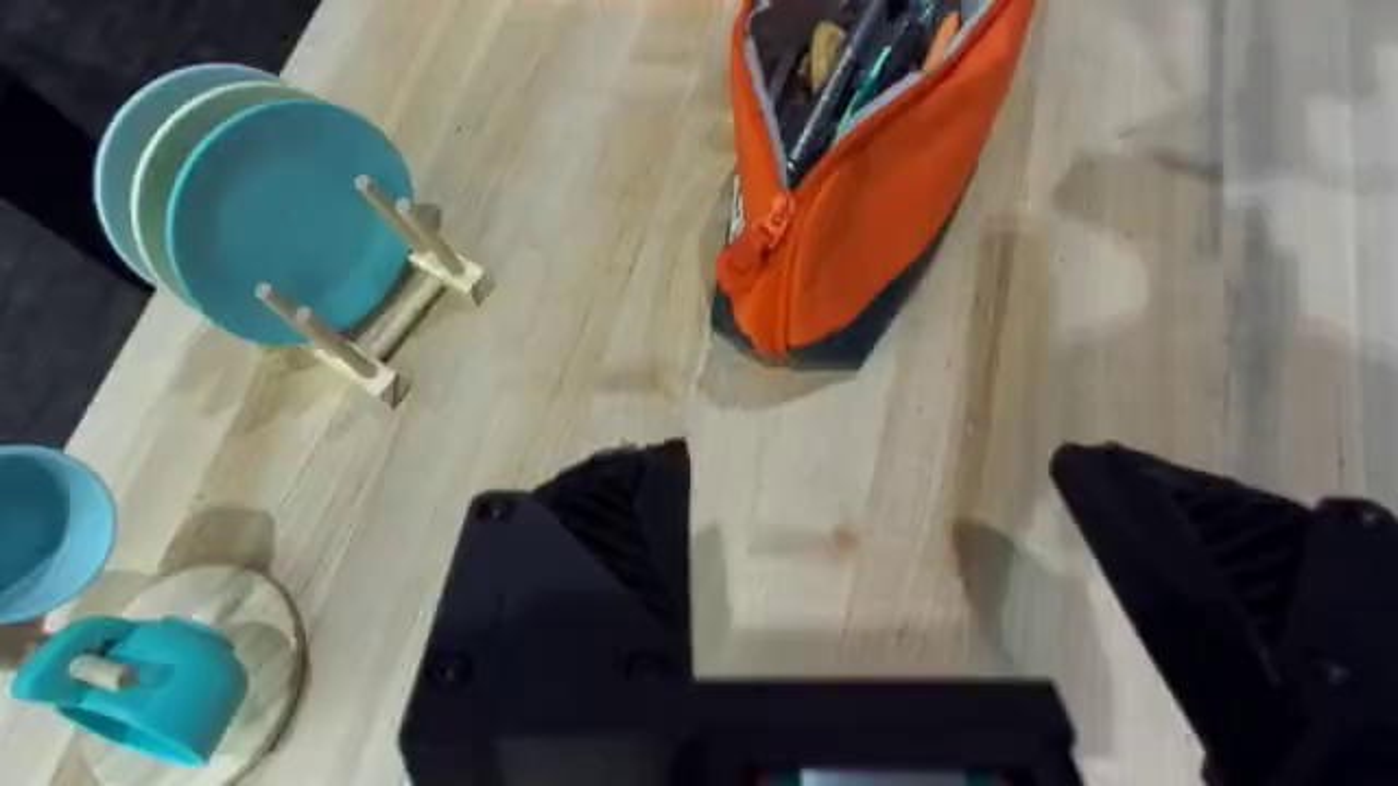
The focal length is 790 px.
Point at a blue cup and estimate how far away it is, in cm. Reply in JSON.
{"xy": [55, 498], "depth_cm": 27.7}
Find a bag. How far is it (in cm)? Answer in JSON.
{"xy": [826, 252], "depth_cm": 32.0}
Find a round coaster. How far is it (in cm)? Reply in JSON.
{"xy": [226, 597], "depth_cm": 36.0}
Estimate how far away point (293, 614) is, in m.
0.358
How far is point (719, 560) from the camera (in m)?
0.345
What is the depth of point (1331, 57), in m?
0.401
